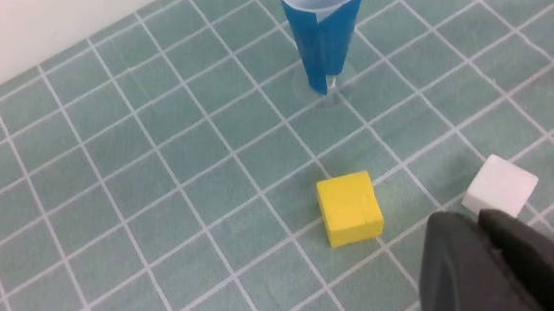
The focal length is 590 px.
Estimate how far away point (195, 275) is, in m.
0.426
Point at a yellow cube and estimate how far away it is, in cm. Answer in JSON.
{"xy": [348, 209], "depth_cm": 39.5}
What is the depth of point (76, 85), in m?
0.533
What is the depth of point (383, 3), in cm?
53.2
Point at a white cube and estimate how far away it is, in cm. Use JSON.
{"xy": [501, 187], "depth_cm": 39.6}
